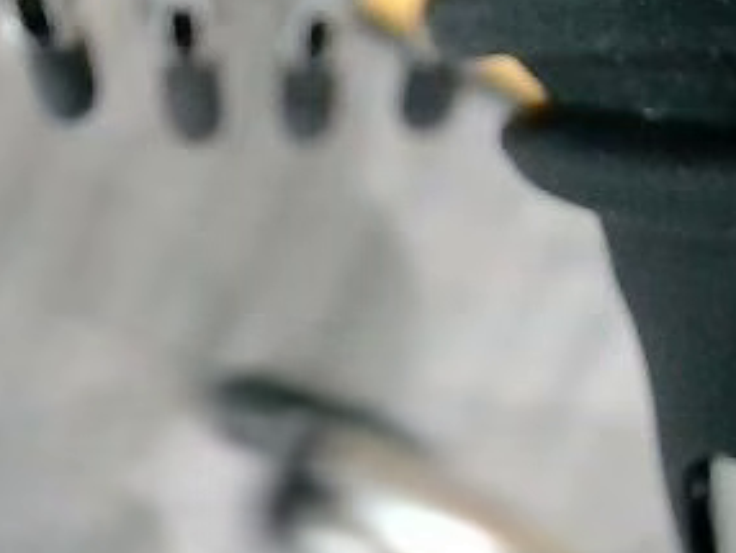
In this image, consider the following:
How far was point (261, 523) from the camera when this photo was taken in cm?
55.8

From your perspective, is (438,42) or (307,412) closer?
(438,42)

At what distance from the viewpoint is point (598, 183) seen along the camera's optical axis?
0.250 feet

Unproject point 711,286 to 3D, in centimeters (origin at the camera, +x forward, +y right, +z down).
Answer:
(7.8, 3.0, 0.1)

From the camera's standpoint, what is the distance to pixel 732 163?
6.9 cm

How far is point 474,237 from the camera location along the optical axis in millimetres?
595

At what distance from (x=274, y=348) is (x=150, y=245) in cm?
11.7

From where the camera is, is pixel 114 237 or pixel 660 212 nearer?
pixel 660 212

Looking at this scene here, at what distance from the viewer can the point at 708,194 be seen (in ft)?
0.23

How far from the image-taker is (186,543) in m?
0.55

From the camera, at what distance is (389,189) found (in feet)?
1.91

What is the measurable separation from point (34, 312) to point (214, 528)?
0.670ft

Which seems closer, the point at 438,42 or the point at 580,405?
the point at 438,42

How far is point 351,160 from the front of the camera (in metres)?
0.57

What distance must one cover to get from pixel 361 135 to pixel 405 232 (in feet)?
0.26

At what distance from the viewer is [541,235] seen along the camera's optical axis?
1.986 ft

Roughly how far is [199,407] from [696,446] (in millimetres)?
491

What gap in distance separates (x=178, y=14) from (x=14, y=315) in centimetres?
44.8

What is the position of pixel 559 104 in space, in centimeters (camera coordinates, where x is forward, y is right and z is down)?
(7.6, 1.7, -1.5)

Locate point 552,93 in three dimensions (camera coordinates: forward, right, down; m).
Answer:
(0.076, 0.016, -0.016)

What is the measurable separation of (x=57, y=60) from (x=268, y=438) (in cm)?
43.8
